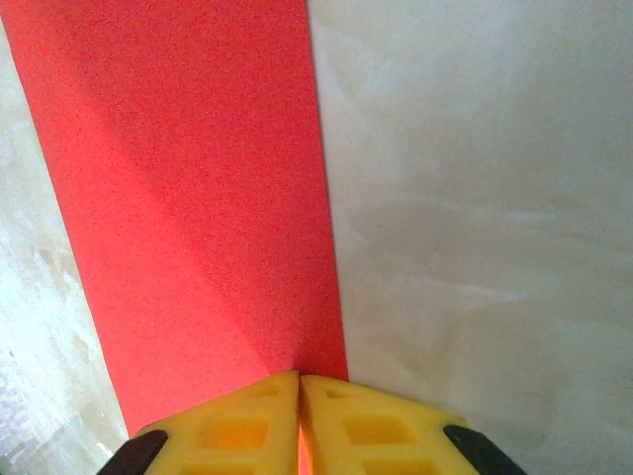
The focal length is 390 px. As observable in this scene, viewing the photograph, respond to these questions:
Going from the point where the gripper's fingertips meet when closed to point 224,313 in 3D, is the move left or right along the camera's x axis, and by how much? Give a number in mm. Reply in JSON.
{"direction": "left", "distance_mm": 22}

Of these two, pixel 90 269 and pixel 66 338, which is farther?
pixel 66 338

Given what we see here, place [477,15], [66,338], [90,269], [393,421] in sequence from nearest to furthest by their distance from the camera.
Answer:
1. [477,15]
2. [393,421]
3. [90,269]
4. [66,338]

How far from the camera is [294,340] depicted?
0.082 m

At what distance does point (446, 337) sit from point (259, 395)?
0.038 m

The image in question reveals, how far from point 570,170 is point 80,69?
102 millimetres

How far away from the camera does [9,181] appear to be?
0.447ft

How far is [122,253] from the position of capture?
10.8 centimetres

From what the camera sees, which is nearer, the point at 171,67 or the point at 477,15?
the point at 477,15

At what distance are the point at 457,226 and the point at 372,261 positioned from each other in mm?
16

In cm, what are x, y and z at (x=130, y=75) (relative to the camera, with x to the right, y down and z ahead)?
(-3.9, -3.5, 8.1)

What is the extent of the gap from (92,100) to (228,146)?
0.044m

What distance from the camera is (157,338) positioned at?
11.3 cm

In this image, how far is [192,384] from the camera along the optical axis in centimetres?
11.1

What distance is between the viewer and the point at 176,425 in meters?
0.065

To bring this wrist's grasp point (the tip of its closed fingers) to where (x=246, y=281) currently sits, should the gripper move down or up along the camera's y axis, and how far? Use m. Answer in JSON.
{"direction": "up", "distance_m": 0.027}

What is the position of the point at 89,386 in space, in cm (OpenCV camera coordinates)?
(-9.4, 6.0, 16.0)

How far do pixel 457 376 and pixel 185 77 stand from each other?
2.85 inches

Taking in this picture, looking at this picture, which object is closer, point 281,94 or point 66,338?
point 281,94

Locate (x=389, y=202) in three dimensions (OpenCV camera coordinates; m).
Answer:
(0.011, -0.006, 0.061)

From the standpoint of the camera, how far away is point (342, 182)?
2.50 inches

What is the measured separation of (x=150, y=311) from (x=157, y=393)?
3.4 cm

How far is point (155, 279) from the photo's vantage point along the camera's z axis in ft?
0.337

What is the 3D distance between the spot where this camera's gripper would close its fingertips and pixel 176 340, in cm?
4.3

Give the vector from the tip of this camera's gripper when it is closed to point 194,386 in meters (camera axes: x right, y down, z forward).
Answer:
(-0.036, 0.006, 0.018)

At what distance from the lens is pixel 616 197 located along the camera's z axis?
1.77 inches

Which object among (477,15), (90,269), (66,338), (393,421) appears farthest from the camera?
(66,338)
